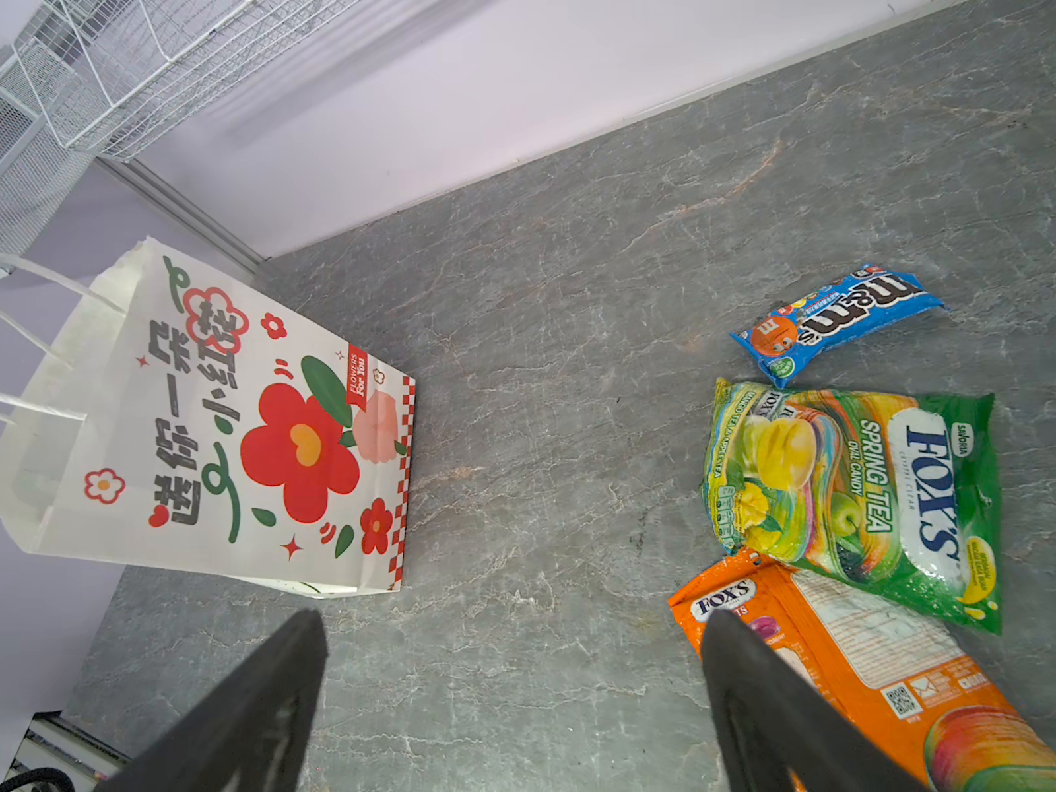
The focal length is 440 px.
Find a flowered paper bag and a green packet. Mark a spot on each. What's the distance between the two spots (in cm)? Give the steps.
Flowered paper bag: pixel (234, 460), depth ≈ 30.3 cm
Green packet: pixel (850, 482), depth ≈ 25.9 cm
Gap across the image ≈ 38.8 cm
Depth gap = 30.3 − 25.9 = 4.4 cm
Distance = √(gap across the image² + depth gap²) = √(38.8² + 4.4²) = 39.0 cm
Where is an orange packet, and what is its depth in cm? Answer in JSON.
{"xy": [881, 658], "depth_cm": 22.9}
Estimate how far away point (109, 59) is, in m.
0.589
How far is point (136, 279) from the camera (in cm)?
29.0
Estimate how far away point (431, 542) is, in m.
0.421
